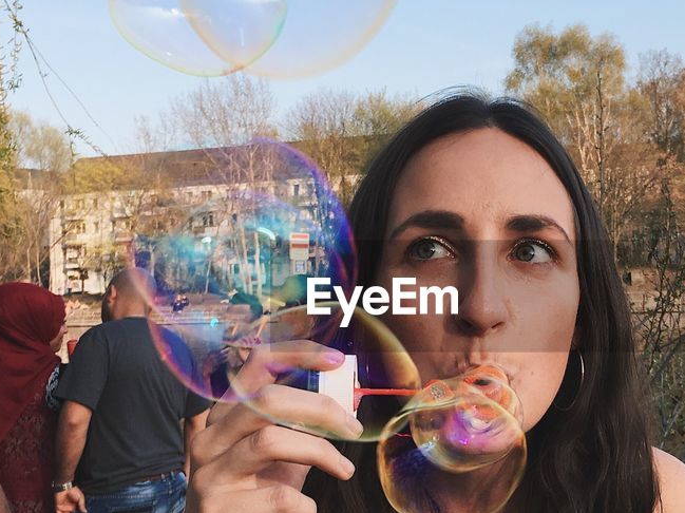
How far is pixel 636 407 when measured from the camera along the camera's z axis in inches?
73.7

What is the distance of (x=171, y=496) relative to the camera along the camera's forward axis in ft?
17.3

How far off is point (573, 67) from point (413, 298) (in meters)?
30.9

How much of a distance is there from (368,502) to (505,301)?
0.50 m

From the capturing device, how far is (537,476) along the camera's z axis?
1.82 m

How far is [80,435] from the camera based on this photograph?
4940 mm

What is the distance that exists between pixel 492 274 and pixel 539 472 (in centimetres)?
48

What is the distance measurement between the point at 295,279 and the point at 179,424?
2827mm

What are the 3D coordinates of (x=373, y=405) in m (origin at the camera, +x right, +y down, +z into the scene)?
(0.06, 0.30, 1.99)

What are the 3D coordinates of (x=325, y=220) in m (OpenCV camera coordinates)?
(-0.04, -0.10, 2.68)

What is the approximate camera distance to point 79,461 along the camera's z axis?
5.03 metres

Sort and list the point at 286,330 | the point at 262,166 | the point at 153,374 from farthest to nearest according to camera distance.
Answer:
the point at 262,166 > the point at 153,374 > the point at 286,330

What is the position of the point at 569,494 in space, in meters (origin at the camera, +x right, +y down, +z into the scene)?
(0.41, 0.43, 1.74)

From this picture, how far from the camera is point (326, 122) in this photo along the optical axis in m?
10.5

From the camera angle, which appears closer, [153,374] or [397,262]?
[397,262]

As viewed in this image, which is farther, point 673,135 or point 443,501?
point 673,135

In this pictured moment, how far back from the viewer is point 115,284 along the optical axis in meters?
5.63

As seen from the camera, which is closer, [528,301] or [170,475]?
[528,301]

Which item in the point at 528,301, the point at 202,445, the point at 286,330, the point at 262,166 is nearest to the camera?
the point at 202,445

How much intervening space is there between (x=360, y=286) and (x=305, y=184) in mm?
2319

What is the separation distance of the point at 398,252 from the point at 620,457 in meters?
0.58

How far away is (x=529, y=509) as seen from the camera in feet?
5.95

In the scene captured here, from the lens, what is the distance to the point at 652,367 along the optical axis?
5.11 metres
